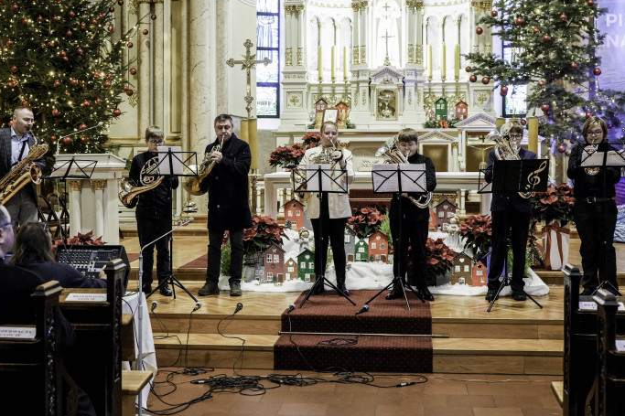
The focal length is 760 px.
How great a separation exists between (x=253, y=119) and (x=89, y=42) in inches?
114

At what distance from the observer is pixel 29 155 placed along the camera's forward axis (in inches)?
240

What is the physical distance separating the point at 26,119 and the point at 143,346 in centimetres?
235

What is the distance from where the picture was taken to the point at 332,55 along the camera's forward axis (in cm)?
1484

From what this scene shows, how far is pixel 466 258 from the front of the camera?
7.29m

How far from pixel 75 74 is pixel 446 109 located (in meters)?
6.45

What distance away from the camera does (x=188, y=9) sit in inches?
524

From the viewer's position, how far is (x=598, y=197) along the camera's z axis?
643 centimetres

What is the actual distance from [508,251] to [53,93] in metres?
7.40

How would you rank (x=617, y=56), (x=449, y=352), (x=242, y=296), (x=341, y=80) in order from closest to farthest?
(x=449, y=352) < (x=242, y=296) < (x=617, y=56) < (x=341, y=80)

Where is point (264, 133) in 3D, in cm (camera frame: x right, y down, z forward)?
(-96, -150, 1511)

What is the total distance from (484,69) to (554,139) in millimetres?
1827

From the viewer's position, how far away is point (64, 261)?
203 inches

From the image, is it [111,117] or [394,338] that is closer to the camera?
[394,338]

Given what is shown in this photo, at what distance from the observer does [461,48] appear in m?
14.7

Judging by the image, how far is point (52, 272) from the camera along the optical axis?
3.80 meters

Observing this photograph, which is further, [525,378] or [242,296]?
[242,296]

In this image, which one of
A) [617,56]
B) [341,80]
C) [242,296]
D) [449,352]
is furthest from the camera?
[341,80]

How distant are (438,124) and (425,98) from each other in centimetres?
148

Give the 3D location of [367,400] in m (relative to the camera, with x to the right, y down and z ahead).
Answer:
(0.36, 1.26, 5.04)

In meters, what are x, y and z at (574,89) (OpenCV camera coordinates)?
(3.85, -1.75, 11.11)

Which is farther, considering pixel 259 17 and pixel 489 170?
pixel 259 17

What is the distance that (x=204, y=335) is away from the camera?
625 cm
